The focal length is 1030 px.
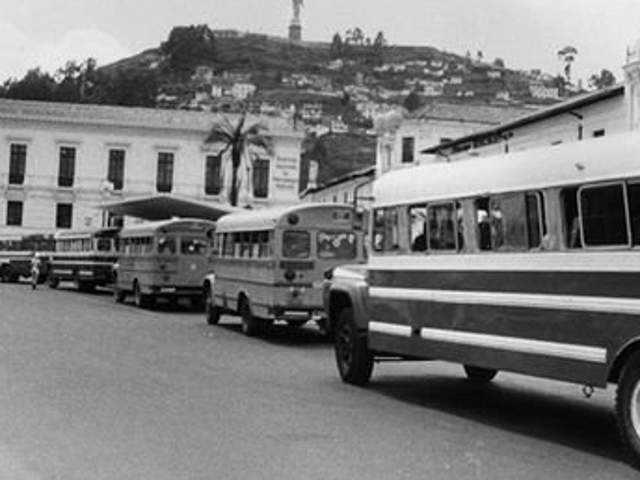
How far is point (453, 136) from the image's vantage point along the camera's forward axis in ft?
217

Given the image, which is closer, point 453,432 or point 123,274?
point 453,432

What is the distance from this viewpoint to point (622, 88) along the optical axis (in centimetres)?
3864

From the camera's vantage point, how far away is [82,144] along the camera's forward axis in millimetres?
72257

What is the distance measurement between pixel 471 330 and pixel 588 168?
247cm

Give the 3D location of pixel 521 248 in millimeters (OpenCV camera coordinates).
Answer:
(2007, 82, 10267)

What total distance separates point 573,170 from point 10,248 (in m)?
50.4

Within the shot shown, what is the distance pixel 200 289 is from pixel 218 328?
6.99 metres

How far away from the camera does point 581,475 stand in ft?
27.1

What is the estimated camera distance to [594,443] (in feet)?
32.0

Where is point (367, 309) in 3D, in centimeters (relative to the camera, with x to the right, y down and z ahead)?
(62, 91, 1348)

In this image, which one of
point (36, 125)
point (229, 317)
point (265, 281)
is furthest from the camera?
point (36, 125)

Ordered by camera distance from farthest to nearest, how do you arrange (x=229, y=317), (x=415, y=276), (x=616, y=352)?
(x=229, y=317) → (x=415, y=276) → (x=616, y=352)

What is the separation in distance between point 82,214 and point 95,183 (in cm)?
243

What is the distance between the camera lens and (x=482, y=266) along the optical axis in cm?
1095

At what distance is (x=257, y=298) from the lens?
21.5 m

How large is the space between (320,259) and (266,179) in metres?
53.5

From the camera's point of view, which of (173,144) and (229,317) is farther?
(173,144)

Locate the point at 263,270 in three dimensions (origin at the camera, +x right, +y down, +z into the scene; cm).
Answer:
(-117, 63, 2117)

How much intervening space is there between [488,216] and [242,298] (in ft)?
40.3

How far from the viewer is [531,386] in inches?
559

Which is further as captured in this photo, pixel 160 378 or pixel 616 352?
pixel 160 378

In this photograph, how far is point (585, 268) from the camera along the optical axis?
30.4ft
